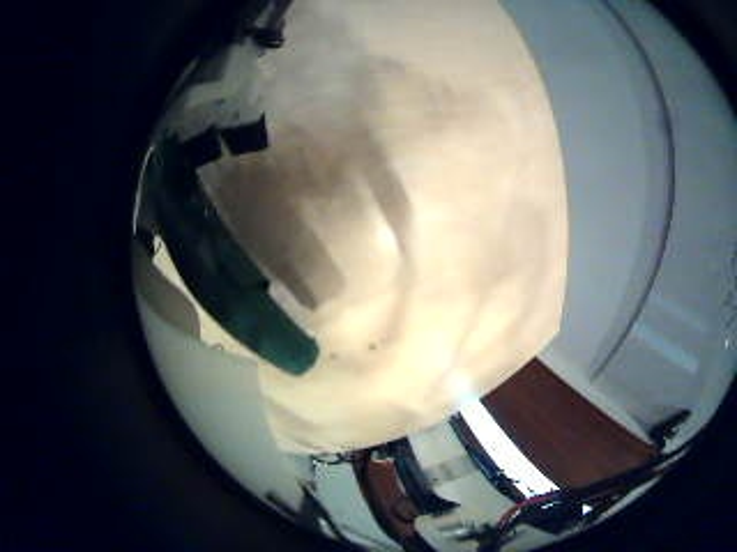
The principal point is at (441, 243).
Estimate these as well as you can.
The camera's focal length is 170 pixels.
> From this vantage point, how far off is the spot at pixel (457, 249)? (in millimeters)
approximately 134 mm
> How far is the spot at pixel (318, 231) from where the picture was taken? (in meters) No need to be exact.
approximately 0.09 m
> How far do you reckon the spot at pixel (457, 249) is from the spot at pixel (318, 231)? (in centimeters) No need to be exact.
approximately 10 cm
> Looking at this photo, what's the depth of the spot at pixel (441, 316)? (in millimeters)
approximately 145 mm
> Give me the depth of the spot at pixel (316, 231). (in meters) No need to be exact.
approximately 0.09 m
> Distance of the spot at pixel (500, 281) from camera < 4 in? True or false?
false
